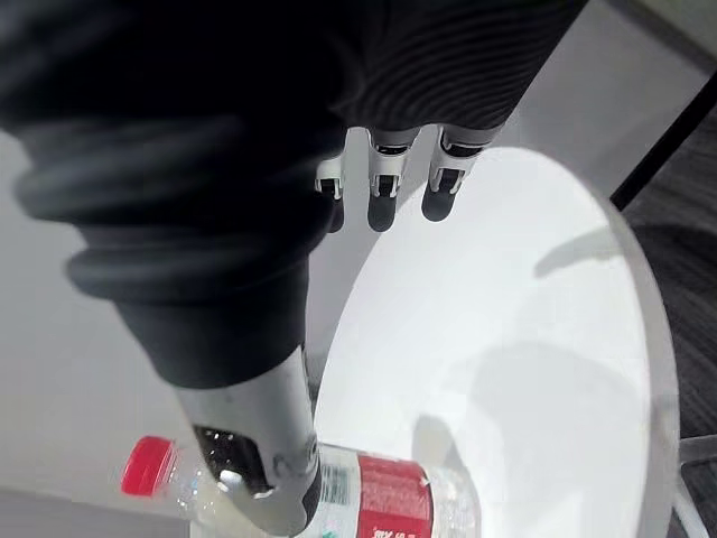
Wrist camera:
1. Need depth of point [448, 410] from the camera. Reply in plain English.
26.7 cm.
2. What is the depth value of point [212, 450]? Reply in plain English.
It's about 8.5 cm away.
3. Please report the distance between the lens and point [486, 402]. Reply in plain English.
It's roughly 23.1 cm from the lens.
4. I want to know how far point [513, 470] is from point [553, 417]. Reply in plain English.
That's roughly 4.1 cm.
5. How far back from the lens is point [338, 165]? Reply in plain English.
Estimated at 13.1 cm.
